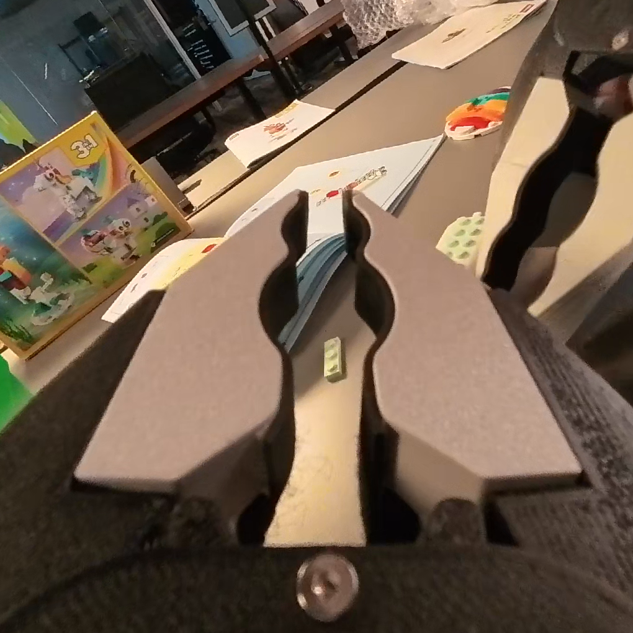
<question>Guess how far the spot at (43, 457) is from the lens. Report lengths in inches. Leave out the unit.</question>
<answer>2.8</answer>
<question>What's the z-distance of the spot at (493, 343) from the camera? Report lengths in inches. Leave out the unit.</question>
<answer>3.3</answer>
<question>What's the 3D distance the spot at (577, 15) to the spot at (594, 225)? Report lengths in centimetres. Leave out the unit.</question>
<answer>7.7</answer>
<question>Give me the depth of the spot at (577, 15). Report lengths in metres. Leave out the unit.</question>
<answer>0.157</answer>
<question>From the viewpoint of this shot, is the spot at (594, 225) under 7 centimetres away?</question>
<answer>No.</answer>
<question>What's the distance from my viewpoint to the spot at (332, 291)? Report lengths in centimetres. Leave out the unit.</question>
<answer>29.6</answer>
